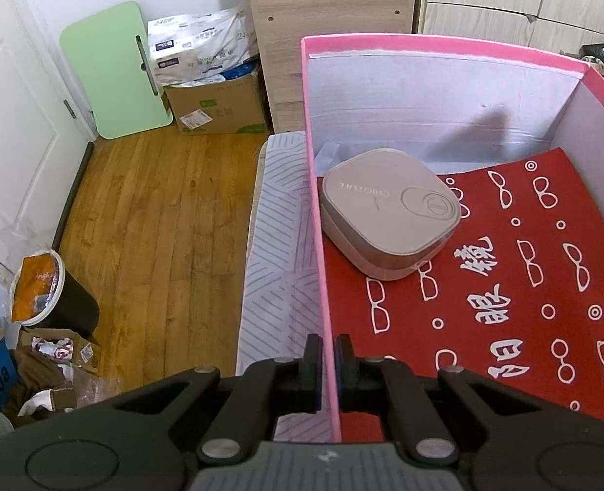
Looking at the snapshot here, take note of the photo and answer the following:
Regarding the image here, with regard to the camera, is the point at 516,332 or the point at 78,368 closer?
the point at 516,332

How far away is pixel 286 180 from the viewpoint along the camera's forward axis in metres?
0.250

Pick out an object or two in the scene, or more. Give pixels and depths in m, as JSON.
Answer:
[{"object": "wooden floor", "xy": [158, 229], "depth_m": 1.171}, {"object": "pale striped cover", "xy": [273, 249], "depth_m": 0.223}, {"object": "green folding board", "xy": [118, 71], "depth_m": 1.220}, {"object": "pink box", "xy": [442, 45], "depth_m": 0.180}, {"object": "rounded taupe case", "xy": [391, 211], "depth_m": 0.194}, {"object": "black bin", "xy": [58, 298], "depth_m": 0.802}]

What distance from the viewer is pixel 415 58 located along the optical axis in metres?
0.188

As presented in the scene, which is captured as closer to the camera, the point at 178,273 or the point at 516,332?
the point at 516,332

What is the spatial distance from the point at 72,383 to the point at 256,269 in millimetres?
907

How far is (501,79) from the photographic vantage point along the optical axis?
0.194m

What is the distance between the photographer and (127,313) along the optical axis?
1.018m

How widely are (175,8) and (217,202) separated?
77.2cm

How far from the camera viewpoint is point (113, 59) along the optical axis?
46.29 inches

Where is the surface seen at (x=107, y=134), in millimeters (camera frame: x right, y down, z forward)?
(-913, -523, 1475)

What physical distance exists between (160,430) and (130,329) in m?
1.072

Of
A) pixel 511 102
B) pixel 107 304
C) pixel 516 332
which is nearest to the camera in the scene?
pixel 516 332

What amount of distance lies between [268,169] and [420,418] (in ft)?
0.727

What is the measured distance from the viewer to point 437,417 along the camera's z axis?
0.212ft

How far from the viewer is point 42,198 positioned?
1.120m

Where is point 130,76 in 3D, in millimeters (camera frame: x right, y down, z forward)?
(-702, -687, 1242)

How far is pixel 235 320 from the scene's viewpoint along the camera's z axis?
0.973 meters
